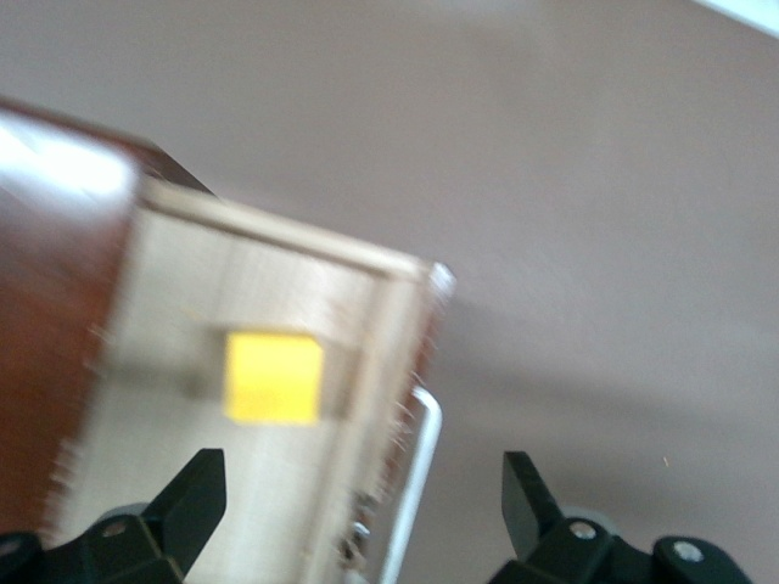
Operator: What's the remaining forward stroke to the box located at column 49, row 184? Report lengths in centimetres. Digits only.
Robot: 4.9
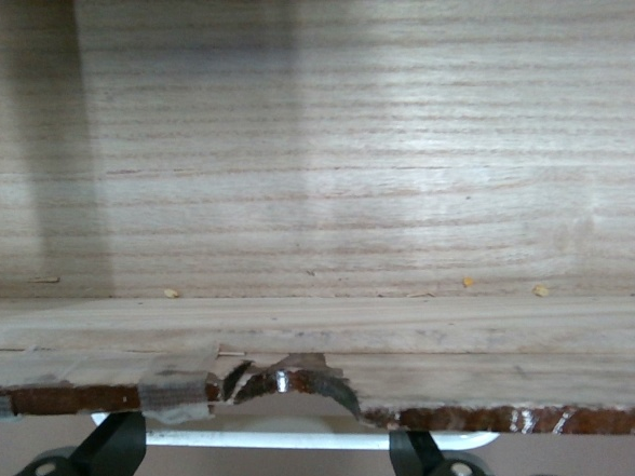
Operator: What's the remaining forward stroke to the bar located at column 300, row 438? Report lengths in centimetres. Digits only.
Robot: 3.3
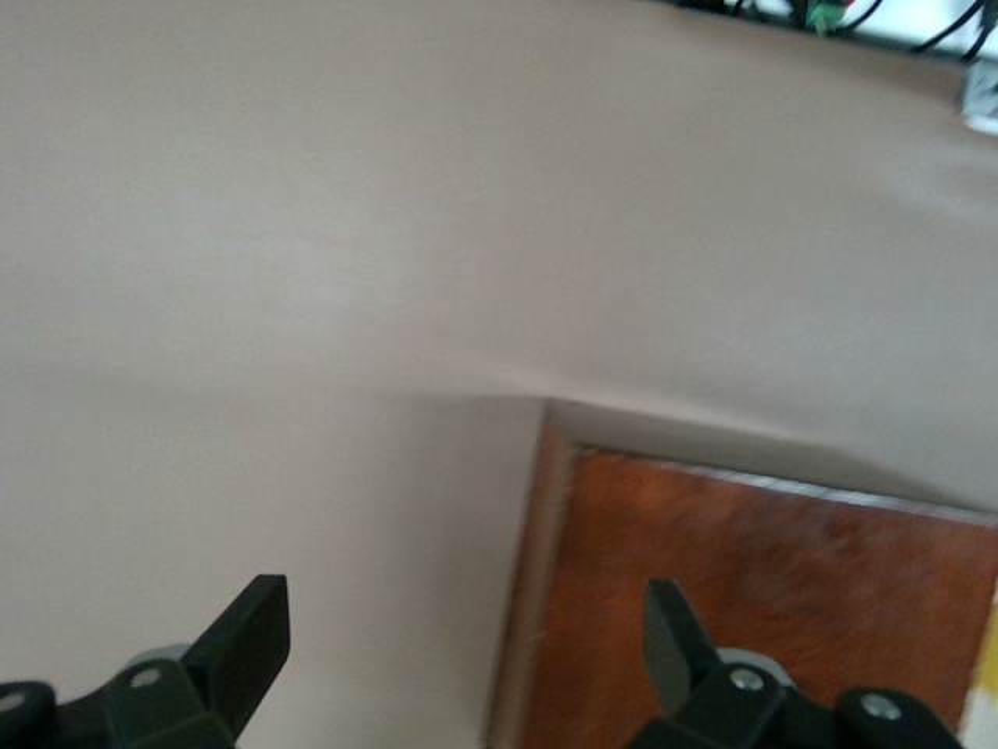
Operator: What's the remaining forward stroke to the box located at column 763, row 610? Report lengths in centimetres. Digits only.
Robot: 17.8
